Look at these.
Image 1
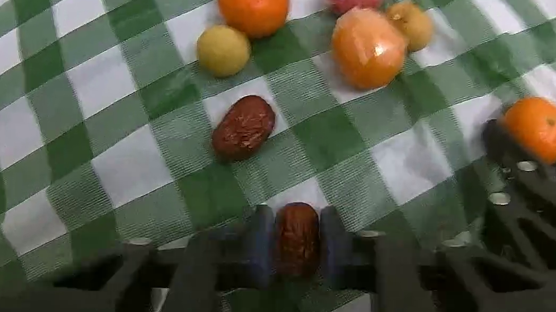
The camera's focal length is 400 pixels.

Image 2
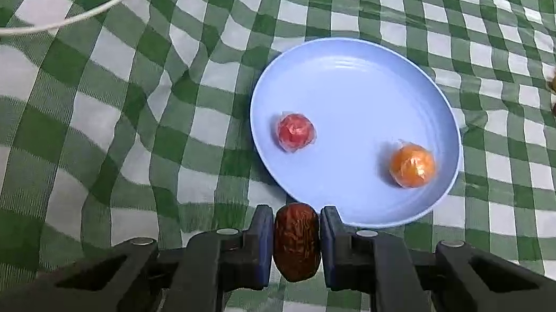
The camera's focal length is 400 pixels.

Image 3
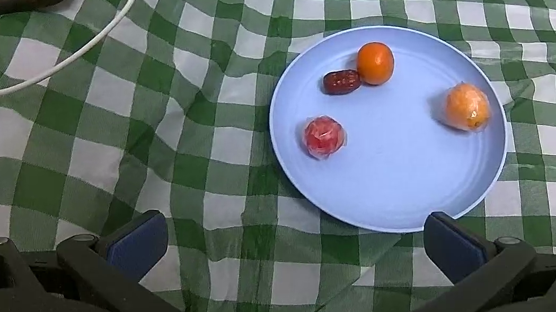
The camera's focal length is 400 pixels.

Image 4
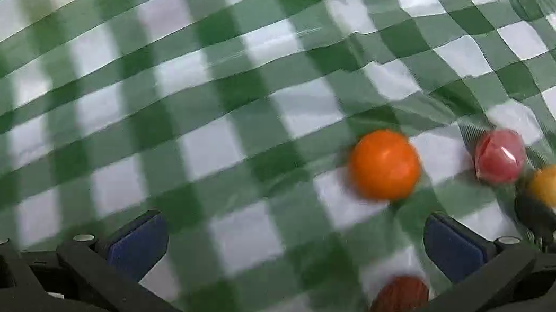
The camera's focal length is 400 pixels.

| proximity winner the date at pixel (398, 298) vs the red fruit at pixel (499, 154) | the date |
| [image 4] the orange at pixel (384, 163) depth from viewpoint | 7 in |
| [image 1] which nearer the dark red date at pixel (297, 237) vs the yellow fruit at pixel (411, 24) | the dark red date |
